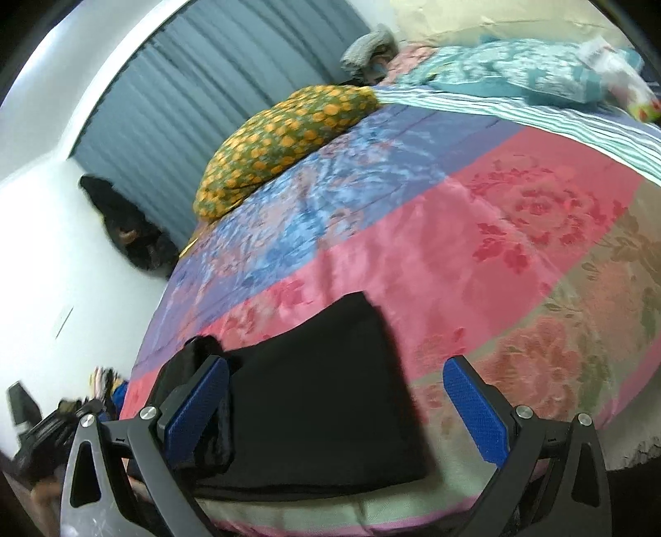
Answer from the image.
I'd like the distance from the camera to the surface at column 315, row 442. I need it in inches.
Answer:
about 6.5 inches
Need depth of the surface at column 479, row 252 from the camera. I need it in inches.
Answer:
about 8.5 inches
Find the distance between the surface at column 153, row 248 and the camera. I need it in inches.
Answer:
about 79.0 inches
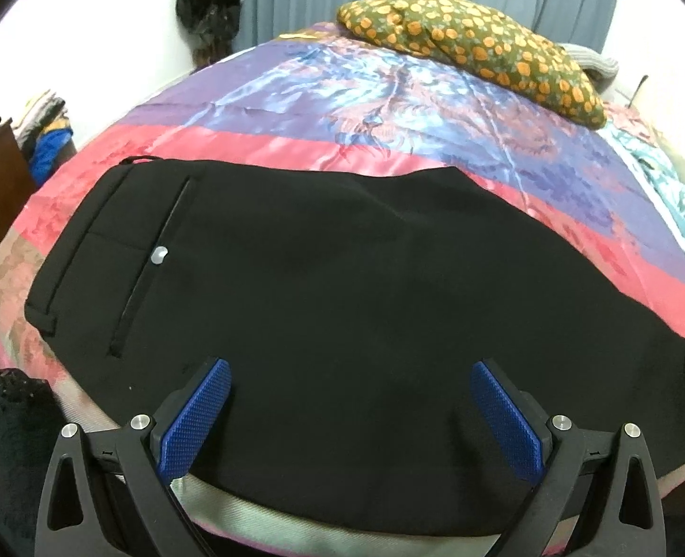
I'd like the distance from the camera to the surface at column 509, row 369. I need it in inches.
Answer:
about 5.3 inches
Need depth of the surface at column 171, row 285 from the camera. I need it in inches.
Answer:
about 5.5 inches
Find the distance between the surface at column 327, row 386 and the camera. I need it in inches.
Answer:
about 4.9 inches
